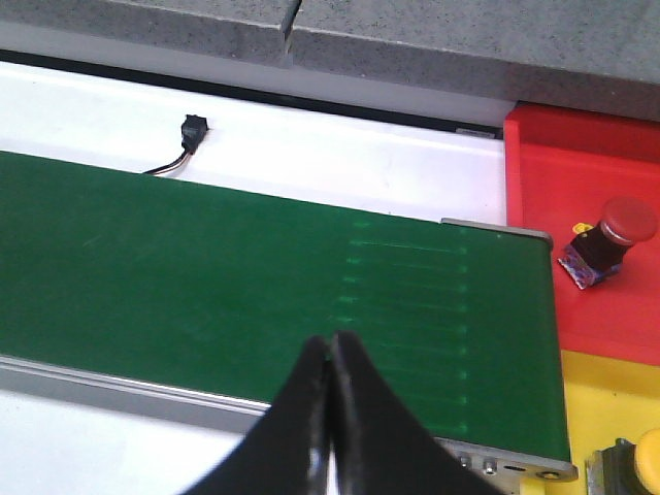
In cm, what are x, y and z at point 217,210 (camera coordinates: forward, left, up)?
(35.9, 7.8, 1.7)

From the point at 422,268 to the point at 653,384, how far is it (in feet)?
0.606

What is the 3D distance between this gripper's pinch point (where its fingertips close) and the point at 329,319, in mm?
200

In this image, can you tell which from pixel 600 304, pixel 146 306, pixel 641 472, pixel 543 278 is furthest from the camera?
pixel 600 304

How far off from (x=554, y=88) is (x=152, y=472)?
437 mm

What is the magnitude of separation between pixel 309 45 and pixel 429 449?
436 mm

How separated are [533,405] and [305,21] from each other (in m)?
0.356

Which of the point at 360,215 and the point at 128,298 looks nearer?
the point at 128,298

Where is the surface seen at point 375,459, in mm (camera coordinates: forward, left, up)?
(67, -6, -29)

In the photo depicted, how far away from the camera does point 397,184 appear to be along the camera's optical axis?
0.475 metres

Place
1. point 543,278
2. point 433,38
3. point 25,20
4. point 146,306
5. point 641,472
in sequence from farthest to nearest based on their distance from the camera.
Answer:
1. point 25,20
2. point 433,38
3. point 543,278
4. point 146,306
5. point 641,472

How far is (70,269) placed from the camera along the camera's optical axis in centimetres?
32.8

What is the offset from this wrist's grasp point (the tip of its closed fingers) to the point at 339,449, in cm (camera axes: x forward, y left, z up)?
(-2.7, 0.1, -0.5)

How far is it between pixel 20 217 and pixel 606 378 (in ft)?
1.386

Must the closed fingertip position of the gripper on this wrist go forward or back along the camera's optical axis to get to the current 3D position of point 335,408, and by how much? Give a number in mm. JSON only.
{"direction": "back", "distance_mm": 27}

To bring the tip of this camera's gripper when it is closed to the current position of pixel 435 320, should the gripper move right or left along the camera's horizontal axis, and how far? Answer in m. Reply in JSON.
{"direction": "right", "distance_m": 0.065}

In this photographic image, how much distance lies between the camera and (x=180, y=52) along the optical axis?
19.52 inches

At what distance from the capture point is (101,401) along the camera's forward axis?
326mm

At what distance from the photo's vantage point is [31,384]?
31.7 centimetres

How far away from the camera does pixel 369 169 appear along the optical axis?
1.590 feet

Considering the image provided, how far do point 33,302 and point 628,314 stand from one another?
0.428m

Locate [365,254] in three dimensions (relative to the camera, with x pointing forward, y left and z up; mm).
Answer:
(345, -26, -13)

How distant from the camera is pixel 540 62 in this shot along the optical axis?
0.437 meters

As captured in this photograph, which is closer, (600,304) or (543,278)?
(543,278)

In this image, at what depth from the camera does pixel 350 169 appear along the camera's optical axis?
483 mm

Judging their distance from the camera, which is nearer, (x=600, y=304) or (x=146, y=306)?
(x=146, y=306)

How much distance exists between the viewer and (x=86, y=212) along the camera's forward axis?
354mm
